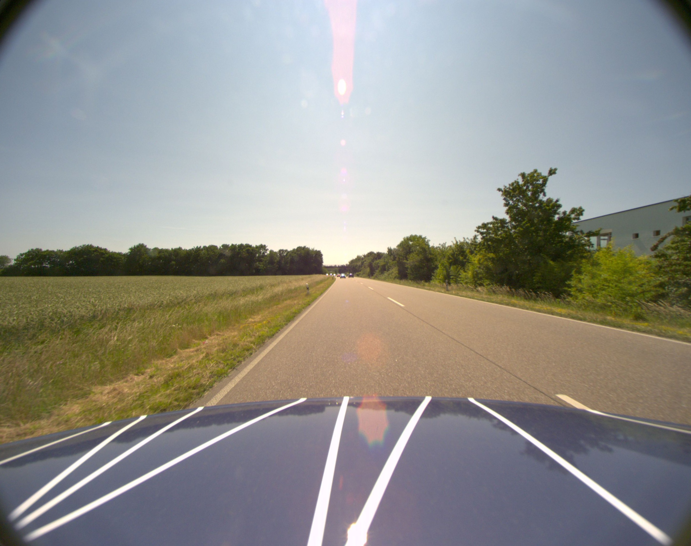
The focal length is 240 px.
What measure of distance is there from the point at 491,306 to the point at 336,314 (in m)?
6.80

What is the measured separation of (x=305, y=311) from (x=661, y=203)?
30794mm

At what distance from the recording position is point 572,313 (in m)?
9.51

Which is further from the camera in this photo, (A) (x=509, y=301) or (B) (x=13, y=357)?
(A) (x=509, y=301)

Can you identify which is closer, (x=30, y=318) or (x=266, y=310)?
(x=30, y=318)

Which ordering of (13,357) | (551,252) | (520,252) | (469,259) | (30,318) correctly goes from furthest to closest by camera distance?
(469,259) > (551,252) > (520,252) > (30,318) > (13,357)

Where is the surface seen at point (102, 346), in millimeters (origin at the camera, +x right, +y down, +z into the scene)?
(-6092, 1764, 6058)

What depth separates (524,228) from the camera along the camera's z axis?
14.8 m

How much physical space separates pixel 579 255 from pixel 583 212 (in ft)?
11.0

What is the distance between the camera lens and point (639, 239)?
22076 mm

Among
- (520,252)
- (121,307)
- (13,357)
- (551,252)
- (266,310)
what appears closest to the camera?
(13,357)

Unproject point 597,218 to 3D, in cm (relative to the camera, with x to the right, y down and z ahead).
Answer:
(2665, -610, 2584)

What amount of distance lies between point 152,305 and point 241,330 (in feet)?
15.9

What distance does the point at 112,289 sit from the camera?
66.3ft

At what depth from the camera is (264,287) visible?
23.0 metres

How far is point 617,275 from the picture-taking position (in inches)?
419

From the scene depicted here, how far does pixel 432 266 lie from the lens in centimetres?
3320

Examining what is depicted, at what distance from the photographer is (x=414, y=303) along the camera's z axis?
12517 millimetres

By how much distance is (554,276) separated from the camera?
13.3 metres

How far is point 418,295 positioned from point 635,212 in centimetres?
2371

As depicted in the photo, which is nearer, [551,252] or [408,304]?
[408,304]

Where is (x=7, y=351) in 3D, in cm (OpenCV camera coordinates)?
(-770, 172, 551)

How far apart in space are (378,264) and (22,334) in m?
66.6
